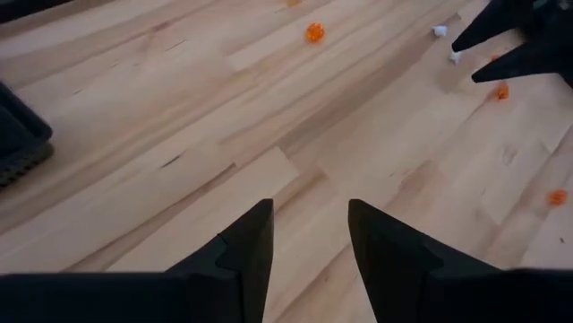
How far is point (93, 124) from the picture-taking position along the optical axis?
277 millimetres

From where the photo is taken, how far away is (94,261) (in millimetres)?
249

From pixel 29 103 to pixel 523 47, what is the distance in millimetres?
441

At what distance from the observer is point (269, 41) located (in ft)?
1.19

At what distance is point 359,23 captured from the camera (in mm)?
416

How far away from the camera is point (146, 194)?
275 mm

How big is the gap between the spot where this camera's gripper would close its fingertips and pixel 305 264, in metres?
0.21

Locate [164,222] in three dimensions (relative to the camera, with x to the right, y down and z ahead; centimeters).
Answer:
(-11.8, 5.5, 27.3)

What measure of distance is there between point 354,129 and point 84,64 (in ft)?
1.00

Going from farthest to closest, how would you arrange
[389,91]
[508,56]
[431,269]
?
[389,91] → [508,56] → [431,269]

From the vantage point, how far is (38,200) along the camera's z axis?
0.815ft

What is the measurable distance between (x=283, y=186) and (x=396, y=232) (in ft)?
0.80

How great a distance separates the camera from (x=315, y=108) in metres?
0.36

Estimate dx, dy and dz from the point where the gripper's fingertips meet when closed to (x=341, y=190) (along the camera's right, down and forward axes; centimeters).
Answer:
(5.1, 1.1, 22.8)

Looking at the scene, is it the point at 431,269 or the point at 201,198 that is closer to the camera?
the point at 431,269

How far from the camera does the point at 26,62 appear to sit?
0.900 feet

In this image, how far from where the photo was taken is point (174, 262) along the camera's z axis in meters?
0.27

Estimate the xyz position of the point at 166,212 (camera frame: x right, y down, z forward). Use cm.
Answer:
(-11.7, 4.6, 27.6)

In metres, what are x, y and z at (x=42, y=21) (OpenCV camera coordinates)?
(-0.247, -0.143, 0.288)

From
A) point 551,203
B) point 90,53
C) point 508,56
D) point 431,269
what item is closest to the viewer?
point 431,269

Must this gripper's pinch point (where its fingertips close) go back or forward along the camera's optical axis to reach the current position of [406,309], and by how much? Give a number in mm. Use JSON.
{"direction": "back", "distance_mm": 43}

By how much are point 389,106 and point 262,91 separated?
0.17 m

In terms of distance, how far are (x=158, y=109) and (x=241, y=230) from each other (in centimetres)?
26.4

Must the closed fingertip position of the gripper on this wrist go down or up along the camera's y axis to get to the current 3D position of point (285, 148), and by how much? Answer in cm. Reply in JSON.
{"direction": "up", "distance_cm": 3.7}

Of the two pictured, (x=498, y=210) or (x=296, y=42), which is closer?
(x=296, y=42)

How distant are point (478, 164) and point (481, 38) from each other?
7.79 inches

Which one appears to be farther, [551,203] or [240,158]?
[551,203]
